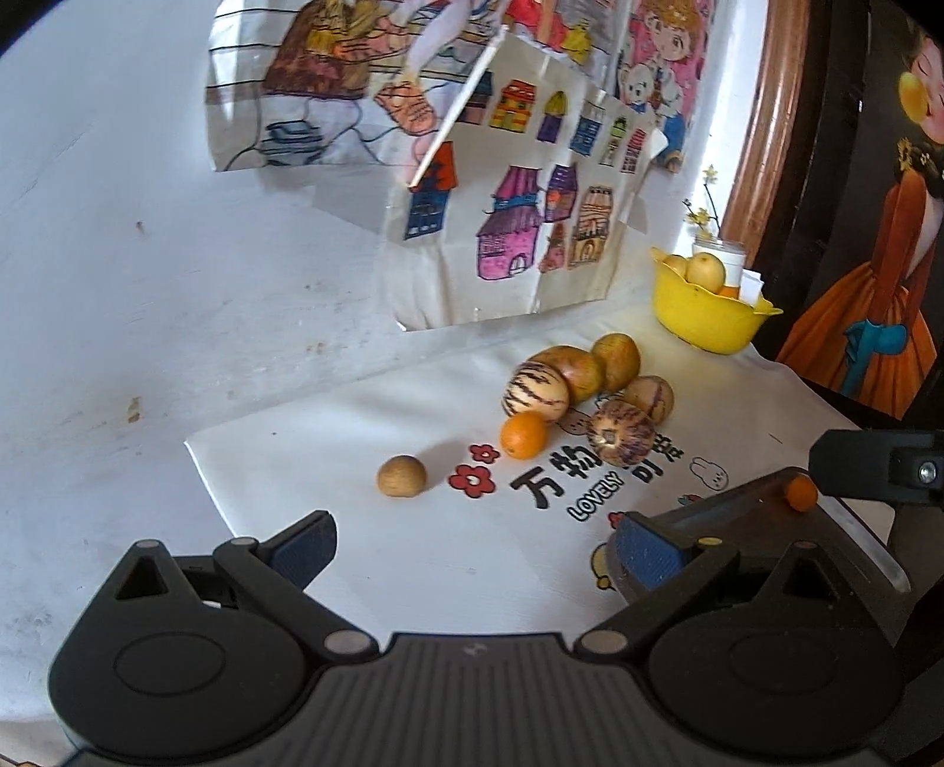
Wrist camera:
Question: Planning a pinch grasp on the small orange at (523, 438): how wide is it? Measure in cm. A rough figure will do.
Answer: Somewhere near 3 cm.

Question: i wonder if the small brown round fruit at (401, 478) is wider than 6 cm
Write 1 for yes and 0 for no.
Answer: 0

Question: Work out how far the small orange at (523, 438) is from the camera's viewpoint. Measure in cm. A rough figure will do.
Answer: About 31 cm.

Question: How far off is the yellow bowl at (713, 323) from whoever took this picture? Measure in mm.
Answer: 527 mm, roughly.

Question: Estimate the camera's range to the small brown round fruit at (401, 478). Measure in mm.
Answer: The camera is 255 mm from the small brown round fruit at (401, 478).

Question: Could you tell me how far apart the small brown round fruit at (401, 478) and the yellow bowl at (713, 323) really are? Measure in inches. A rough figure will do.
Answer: My estimate is 19 in.

